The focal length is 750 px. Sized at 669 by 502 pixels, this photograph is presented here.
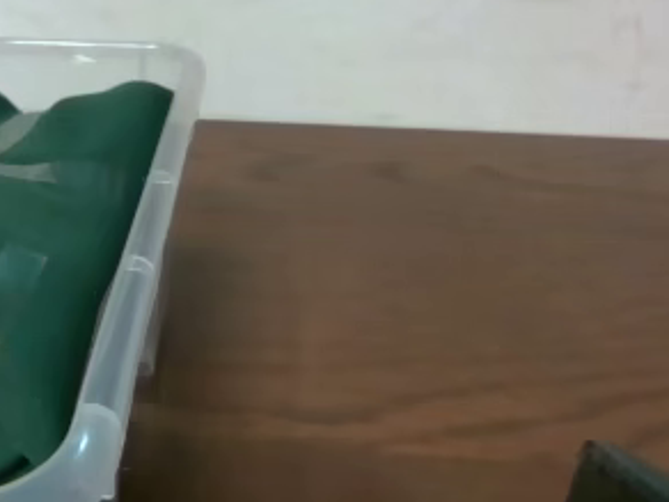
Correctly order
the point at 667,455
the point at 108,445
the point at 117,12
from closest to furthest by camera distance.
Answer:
1. the point at 108,445
2. the point at 667,455
3. the point at 117,12

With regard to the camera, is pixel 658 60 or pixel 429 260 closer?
pixel 429 260

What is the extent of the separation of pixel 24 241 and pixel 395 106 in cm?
44.3

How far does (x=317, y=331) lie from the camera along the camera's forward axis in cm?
39.6

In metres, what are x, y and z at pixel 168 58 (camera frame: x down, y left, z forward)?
(-0.088, 0.076, 0.331)

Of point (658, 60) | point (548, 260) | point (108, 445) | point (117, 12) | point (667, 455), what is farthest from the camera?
point (658, 60)

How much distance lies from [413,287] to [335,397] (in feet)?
0.344

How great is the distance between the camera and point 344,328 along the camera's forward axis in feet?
1.315

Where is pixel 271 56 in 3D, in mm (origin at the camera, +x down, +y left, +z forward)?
(-151, 50, 573)

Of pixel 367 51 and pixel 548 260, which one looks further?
pixel 367 51

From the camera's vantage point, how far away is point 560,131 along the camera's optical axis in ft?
2.094

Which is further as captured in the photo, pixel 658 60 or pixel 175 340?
pixel 658 60

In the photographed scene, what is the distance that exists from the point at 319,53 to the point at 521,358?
11.49 inches

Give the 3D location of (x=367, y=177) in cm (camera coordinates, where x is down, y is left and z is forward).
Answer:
(-5.3, -2.2, 55.0)

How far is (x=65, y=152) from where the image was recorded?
0.249 meters

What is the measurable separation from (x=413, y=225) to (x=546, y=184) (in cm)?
12.3

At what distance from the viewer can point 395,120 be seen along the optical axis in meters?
0.616

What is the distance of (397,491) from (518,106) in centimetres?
39.1

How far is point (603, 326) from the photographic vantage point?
1.410 feet

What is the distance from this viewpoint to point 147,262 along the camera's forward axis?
8.10 inches

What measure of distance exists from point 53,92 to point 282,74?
269 mm

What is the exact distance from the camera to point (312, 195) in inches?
20.43

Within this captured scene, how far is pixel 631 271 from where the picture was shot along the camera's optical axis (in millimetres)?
478
